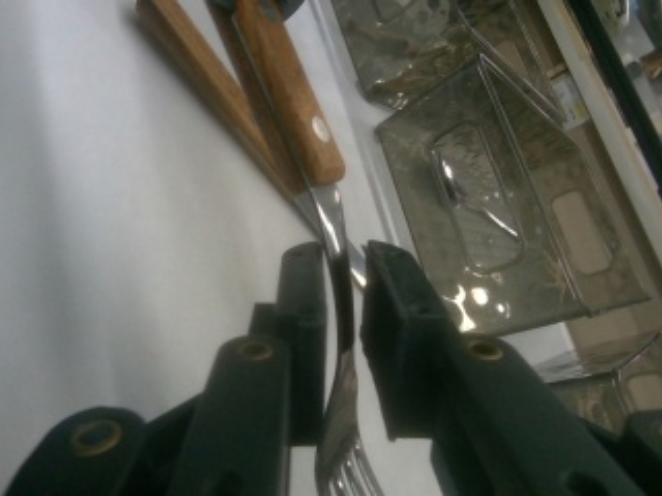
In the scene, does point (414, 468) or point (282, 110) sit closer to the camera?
point (282, 110)

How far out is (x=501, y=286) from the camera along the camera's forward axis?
0.788 ft

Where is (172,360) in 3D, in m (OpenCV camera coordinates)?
(-0.049, 0.035, 0.135)

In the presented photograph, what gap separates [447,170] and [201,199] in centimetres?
15.2

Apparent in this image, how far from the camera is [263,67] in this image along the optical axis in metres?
0.094

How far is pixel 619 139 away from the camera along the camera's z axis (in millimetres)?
1490

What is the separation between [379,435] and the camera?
0.194 metres

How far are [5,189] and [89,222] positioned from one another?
2.3cm

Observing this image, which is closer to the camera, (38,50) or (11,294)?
(11,294)

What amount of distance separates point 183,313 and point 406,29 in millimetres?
229

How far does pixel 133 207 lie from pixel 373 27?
0.727 feet

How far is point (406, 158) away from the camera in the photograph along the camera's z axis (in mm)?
281

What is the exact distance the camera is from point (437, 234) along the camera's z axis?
0.265 metres

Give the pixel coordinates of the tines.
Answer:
[352, 476]

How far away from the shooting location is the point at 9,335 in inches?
4.14

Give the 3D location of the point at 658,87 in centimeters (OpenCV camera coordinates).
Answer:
(195.4, -95.8, 279.3)

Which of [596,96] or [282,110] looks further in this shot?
[596,96]

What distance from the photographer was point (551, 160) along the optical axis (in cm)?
45.5
